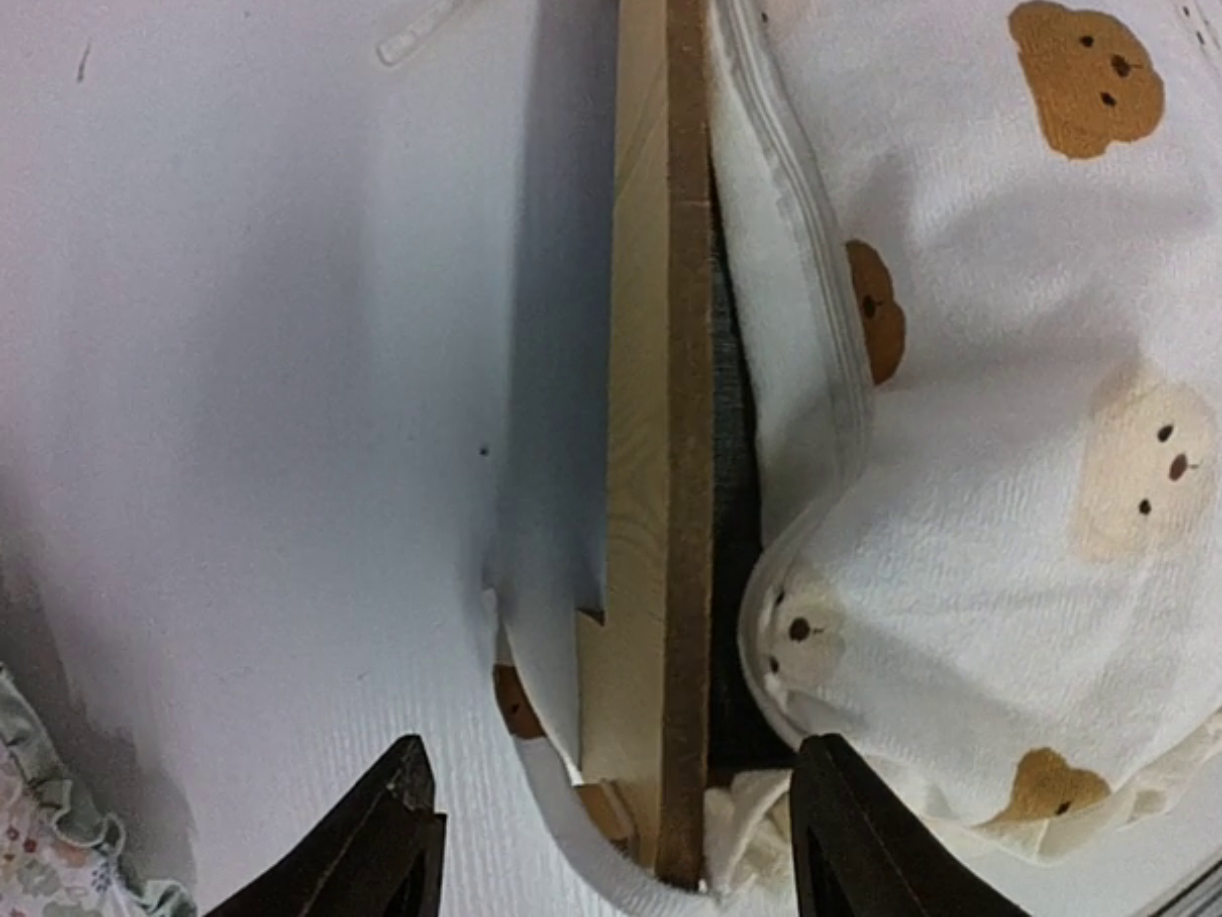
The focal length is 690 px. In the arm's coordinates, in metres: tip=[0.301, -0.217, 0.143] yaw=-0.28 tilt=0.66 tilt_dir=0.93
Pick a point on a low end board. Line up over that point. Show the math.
Low end board: pixel (657, 451)
Where the gripper would land: (520, 641)
Error right in the picture ≈ 0.016 m
Error up in the picture ≈ 0.053 m
Picture right, in the arm's axes = (cos(yaw), sin(yaw)) = (cos(-0.28), sin(-0.28)) = (0.961, -0.276)
Picture up, in the arm's axes = (-sin(yaw), cos(yaw)) = (0.276, 0.961)
Move = error right · picture right + error up · picture up = 0.016 · (0.961, -0.276) + 0.053 · (0.276, 0.961) = (0.030, 0.047) m
Goal = tip + move = (0.301, -0.217) + (0.030, 0.047) = (0.331, -0.170) m
Length of the move = √(0.030² + 0.047²) = 0.056 m
Lined up already (within 0.02 m)? 0.056 ≥ 0.02, so no
